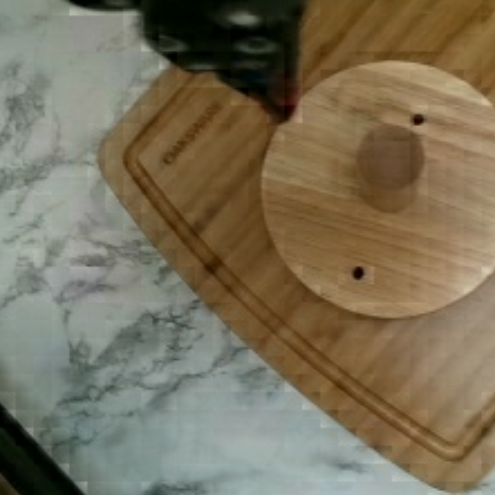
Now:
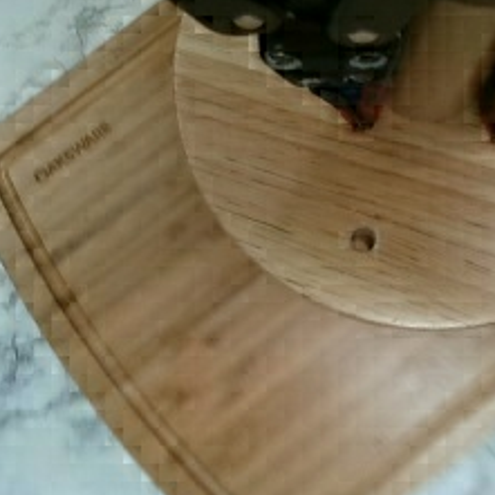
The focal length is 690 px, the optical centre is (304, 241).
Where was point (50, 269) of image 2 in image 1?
[194, 240]
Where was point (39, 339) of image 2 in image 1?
[193, 306]
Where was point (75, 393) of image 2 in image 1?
[237, 347]
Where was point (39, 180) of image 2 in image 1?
[167, 162]
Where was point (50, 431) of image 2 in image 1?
[219, 387]
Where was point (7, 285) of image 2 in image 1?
[155, 263]
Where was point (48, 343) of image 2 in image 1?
[204, 306]
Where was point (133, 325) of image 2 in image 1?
[279, 277]
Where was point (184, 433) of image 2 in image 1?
[344, 365]
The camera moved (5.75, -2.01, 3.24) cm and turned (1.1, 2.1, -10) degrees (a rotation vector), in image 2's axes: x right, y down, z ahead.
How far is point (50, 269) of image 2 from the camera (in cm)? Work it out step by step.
In image 1: (194, 240)
Lens distortion: small
Corrected for the turn = (194, 240) rotated by (-1.1, -2.1, 10) degrees = (169, 232)
Disparity in x = 169 - 50 = 119 px
Pixels from centre = 169 - 304 = -135 px
Depth = (focal length · move right - pixels from centre · move ahead) / disparity = (690 · 5.75 - (-135) · 3.24) / 119 = (3967.5 - (-437.4)) / 119 = 4404.9 / 119 = 37.0 cm
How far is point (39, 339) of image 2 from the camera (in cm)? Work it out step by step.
In image 1: (193, 306)
Lens distortion: small
Corrected for the turn = (193, 306) rotated by (-1.1, -2.1, 10) degrees = (156, 297)
Disparity in x = 156 - 39 = 117 px
Pixels from centre = 156 - 304 = -148 px
Depth = (focal length · move right - pixels from centre · move ahead) / disparity = (690 · 5.75 - (-148) · 3.24) / 117 = (3967.5 - (-479.52)) / 117 = 4447.02 / 117 = 38.0 cm
